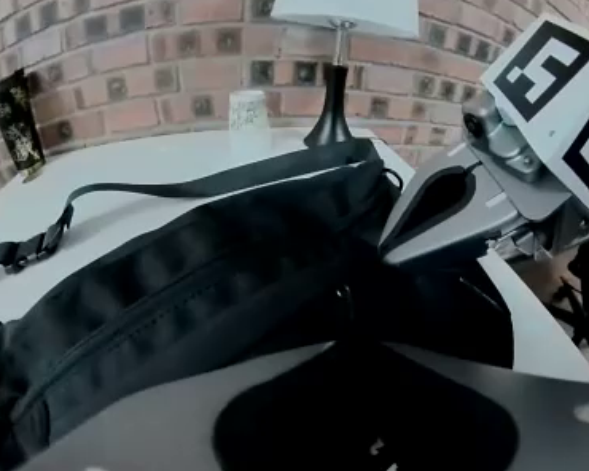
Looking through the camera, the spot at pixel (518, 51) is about 3.0 in away.
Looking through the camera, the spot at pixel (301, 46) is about 15.0 in away.
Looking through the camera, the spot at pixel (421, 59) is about 15.6 in away.
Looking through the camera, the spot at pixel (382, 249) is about 6.9 in away.
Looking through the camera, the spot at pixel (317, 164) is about 12.8 in away.
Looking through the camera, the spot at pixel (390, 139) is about 20.5 in away.
